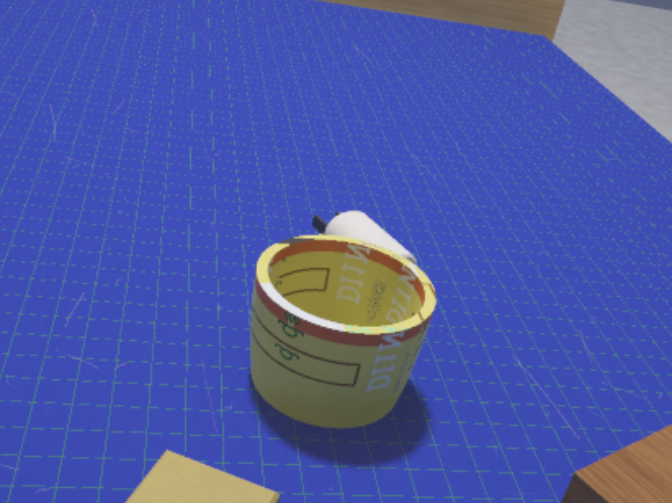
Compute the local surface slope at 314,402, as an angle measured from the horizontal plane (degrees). 82°.
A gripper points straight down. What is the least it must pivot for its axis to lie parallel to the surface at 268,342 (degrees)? 4°.
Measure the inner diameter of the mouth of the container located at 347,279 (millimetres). 62 mm.
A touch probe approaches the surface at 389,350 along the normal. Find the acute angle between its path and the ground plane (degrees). 2°.
